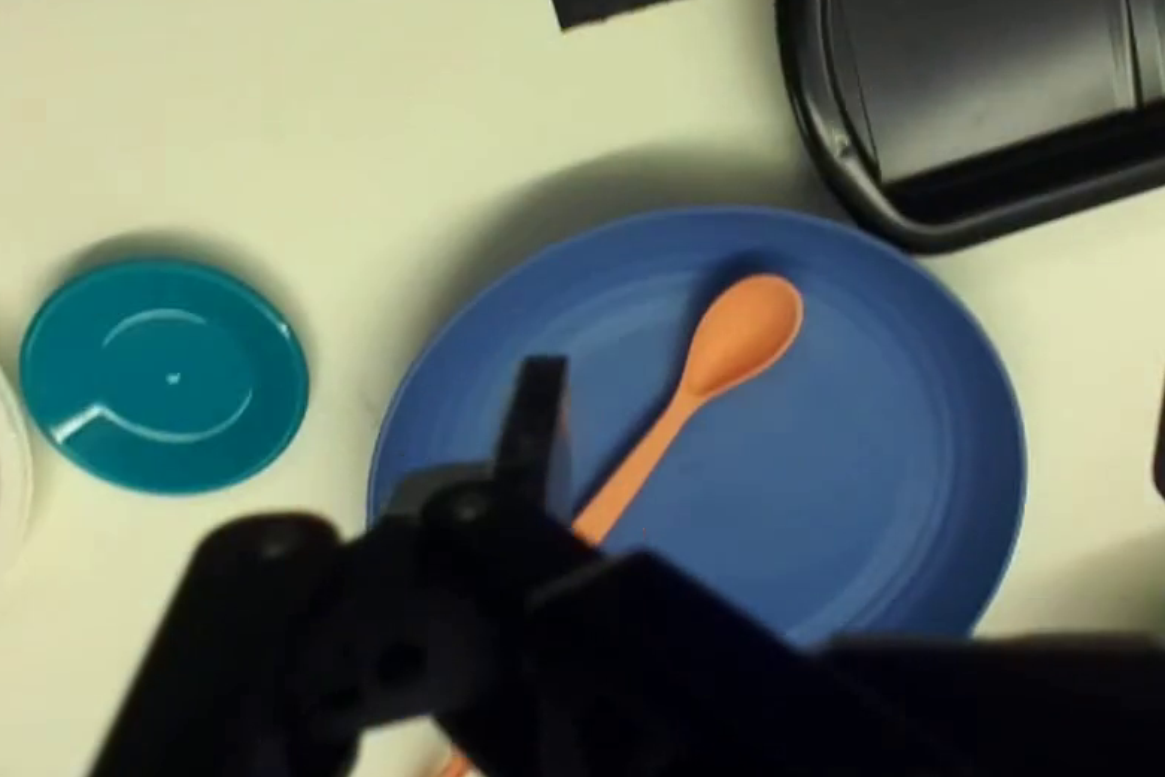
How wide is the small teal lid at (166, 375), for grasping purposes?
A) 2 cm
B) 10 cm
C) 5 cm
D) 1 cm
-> B) 10 cm
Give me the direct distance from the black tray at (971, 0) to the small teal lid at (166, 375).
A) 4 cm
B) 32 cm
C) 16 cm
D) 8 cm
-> B) 32 cm
